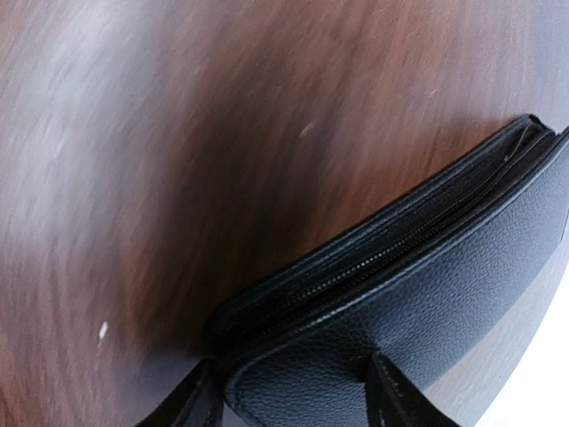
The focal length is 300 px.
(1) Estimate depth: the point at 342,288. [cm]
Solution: 8.9 centimeters.
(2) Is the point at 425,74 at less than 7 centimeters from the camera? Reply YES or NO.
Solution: NO.
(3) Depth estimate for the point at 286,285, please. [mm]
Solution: 89 millimeters.
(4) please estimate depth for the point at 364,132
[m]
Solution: 0.093 meters.
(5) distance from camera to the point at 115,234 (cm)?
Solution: 7.0 centimeters.
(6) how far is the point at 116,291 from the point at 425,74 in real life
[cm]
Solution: 12.6 centimeters.
